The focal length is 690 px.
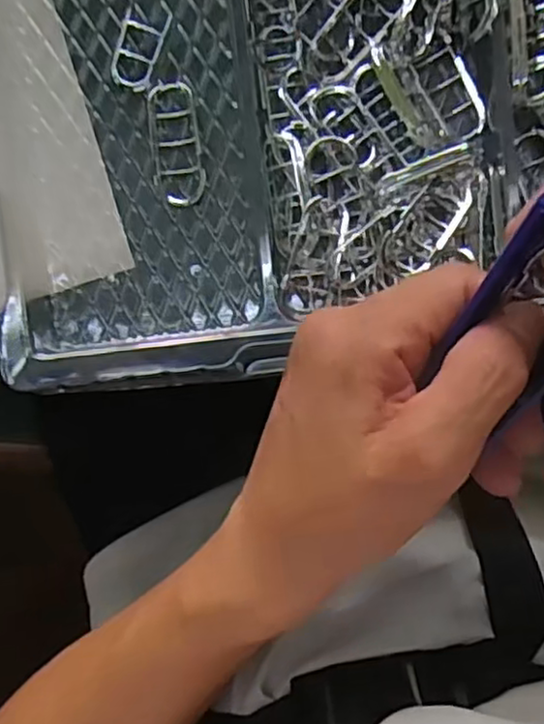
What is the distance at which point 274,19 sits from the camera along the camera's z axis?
306 mm

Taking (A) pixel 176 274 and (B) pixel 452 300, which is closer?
(B) pixel 452 300

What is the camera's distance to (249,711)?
1.001 ft

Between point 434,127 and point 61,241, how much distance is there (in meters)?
0.17

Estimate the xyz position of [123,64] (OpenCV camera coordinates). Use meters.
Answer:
(-0.066, -0.132, 0.313)

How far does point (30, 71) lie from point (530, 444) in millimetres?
267

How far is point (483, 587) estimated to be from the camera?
0.30 m

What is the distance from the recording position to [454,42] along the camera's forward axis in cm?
29.8

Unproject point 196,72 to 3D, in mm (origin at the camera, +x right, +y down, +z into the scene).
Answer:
(-33, -130, 314)

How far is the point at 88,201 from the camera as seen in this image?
1.039ft

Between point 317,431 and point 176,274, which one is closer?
point 317,431

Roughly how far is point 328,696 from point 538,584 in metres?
0.10

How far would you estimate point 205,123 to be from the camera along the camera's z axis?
31.3 centimetres

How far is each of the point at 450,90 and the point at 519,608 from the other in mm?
228

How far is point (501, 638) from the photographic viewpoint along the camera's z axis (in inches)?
11.31

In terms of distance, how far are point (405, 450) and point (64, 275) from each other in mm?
186

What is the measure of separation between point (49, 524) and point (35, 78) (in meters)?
0.48

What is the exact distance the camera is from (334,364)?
21.9 cm

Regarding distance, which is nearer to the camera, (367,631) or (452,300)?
(452,300)

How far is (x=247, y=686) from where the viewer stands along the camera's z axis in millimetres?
308

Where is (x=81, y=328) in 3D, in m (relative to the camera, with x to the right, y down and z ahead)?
(-0.087, -0.015, 0.317)
